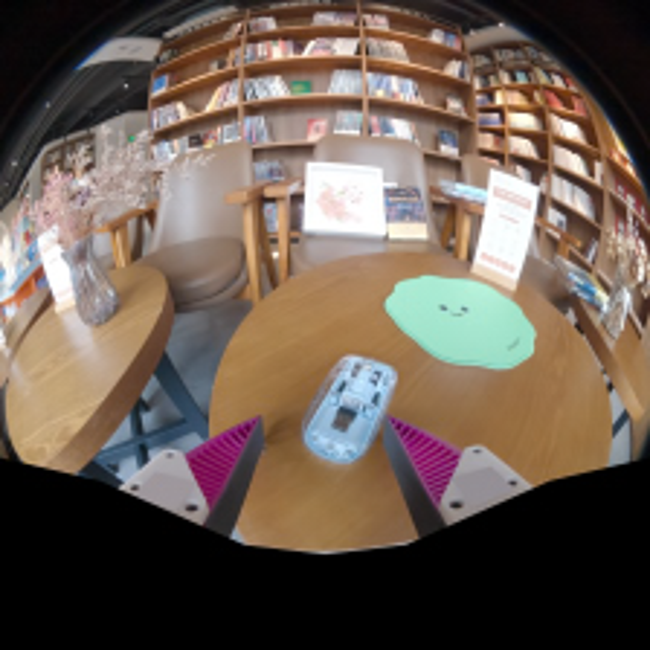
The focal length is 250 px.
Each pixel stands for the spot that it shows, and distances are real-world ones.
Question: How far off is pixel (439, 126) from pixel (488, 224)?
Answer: 1.939 m.

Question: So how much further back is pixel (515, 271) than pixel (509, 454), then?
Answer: 0.225 m.

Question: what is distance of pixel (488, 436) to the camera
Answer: 0.184 m.

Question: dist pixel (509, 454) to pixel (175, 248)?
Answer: 1.123 m.

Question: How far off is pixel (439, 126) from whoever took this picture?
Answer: 1.460 m.

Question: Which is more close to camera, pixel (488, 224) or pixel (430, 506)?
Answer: Pixel (430, 506).

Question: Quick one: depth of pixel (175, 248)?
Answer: 0.859 m.

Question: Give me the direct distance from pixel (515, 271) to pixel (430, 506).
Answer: 0.497 m.

